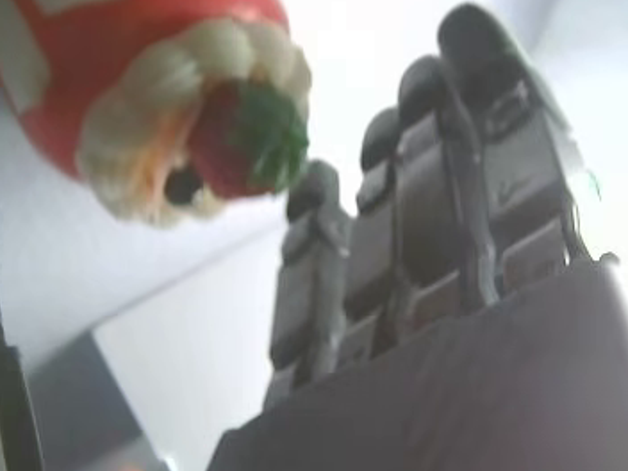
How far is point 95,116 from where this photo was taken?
0.12 metres

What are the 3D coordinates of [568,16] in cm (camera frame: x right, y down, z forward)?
(12.0, -10.3, 27.8)

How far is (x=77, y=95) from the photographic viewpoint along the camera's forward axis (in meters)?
0.12

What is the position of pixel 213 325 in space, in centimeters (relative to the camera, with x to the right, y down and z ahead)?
(-4.3, 3.9, 25.0)

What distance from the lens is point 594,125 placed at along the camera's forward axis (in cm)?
28.6

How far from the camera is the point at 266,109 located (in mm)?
116

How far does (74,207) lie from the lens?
19.1 cm

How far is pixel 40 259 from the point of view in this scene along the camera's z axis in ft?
0.66

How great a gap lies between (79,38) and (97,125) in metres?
0.02

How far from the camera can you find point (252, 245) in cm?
27.2

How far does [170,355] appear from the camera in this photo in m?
0.24

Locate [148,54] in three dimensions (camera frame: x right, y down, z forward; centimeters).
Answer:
(-3.1, -3.4, 11.2)

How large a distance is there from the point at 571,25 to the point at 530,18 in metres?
0.02

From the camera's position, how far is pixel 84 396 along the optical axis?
297 mm

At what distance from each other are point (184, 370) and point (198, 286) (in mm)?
38
